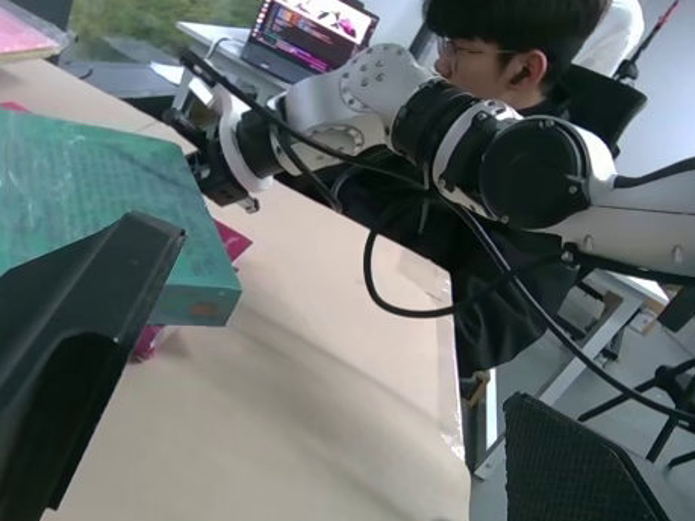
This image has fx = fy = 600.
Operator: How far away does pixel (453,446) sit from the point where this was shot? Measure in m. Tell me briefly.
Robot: In this image, the depth of pixel (453,446) is roughly 0.409 m.
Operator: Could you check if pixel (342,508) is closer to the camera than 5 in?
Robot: Nope.
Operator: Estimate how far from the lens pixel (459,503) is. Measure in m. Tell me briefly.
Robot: Pixel (459,503) sits 0.359 m from the camera.
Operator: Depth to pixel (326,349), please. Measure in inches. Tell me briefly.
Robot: The camera is separated from pixel (326,349) by 17.6 in.
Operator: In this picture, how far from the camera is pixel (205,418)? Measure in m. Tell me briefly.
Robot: The estimated depth of pixel (205,418) from the camera is 0.324 m.
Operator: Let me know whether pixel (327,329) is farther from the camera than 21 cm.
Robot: Yep.
